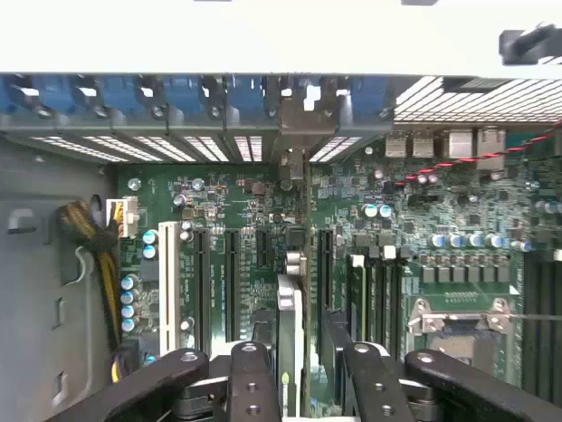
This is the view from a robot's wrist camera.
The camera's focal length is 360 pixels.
What's the z-distance of the surface at (553, 51) from the camera? No need to be exact.
93 millimetres.
Estimate depth: the surface at (158, 12). No need to be exact.
86 millimetres.
Could you estimate how far the surface at (558, 225) is from the camera? No need to be exact.
249 millimetres.
